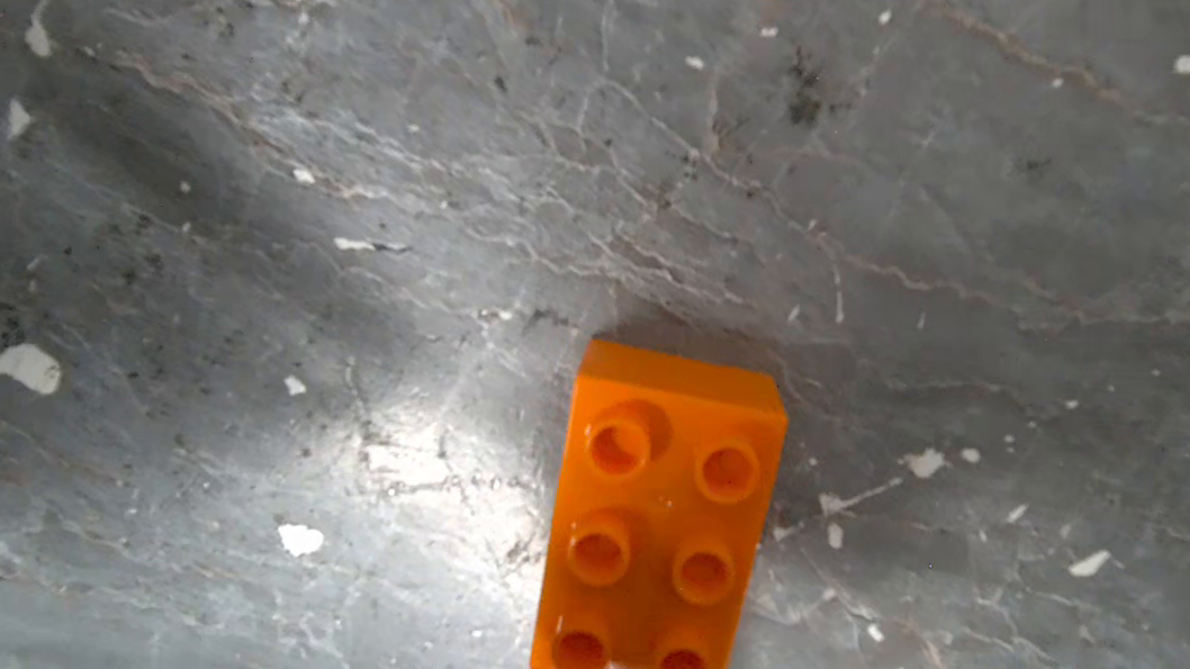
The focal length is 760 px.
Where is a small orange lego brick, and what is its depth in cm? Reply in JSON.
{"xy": [677, 425], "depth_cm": 11.0}
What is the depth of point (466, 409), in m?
0.130
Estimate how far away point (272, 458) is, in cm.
13.2
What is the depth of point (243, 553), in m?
0.137
